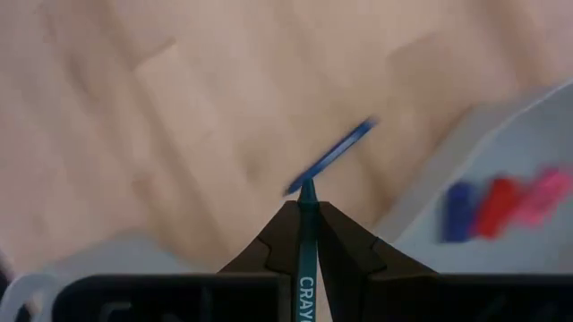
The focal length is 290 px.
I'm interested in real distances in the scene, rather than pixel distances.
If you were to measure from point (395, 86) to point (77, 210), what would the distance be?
0.940 ft

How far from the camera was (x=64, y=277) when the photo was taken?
0.568 ft

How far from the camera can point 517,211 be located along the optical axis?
223 mm

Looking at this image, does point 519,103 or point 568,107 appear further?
point 568,107

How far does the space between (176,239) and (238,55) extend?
0.533ft

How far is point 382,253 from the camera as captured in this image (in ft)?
0.218

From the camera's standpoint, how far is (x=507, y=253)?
0.229m

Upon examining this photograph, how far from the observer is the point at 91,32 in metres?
0.229

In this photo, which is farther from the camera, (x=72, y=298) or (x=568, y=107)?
(x=568, y=107)

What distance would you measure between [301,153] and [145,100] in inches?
5.26

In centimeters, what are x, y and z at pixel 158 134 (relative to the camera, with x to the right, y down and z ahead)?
(-10.4, -2.4, 23.7)

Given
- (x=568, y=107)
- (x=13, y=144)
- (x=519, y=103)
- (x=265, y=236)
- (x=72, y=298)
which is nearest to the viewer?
(x=72, y=298)

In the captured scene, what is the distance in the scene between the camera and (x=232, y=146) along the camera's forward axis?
0.235 meters

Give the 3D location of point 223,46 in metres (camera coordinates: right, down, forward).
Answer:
(-0.048, -0.091, 0.224)

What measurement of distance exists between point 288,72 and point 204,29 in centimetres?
7.4

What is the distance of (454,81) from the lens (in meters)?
0.218

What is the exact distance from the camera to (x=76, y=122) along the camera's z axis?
240 mm

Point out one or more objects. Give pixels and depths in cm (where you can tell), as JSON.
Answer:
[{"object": "bin", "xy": [529, 134], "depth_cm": 21.7}, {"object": "erasers", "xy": [501, 205], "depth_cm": 22.3}, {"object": "teal crayon", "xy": [307, 243]}, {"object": "blue pen", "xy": [331, 156], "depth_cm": 23.1}]
